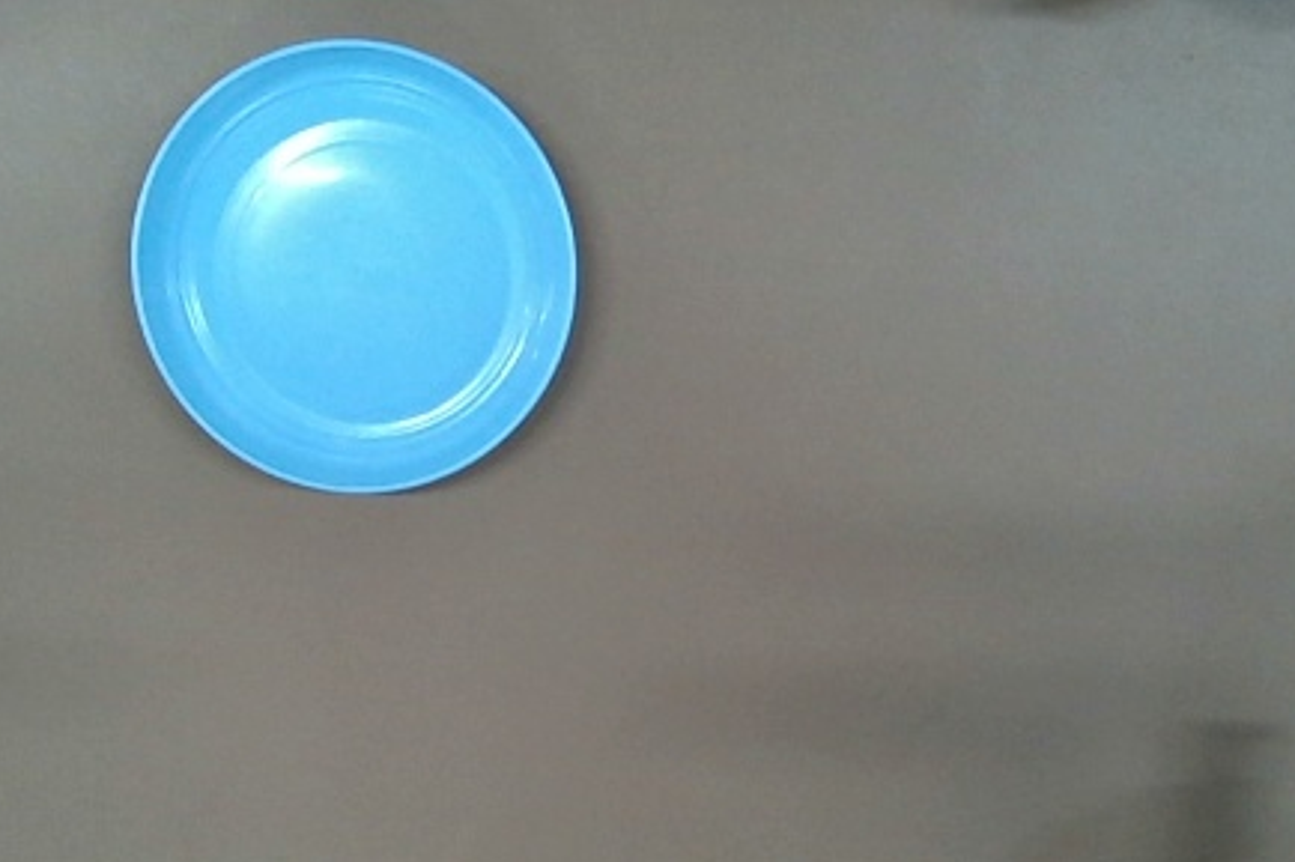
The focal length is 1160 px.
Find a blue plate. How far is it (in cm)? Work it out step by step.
Location: (356, 255)
Edge pixels: (353, 43), (353, 490)
Span in the image = 490 - 43 = 447 px
Real span: about 19.8 cm
Distance from the camera = focal length * real span / span in the image = 1160 * 19.8 / 447 = 51.4 cm
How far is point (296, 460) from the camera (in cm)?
54.2
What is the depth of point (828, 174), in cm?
52.4
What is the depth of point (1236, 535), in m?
0.562
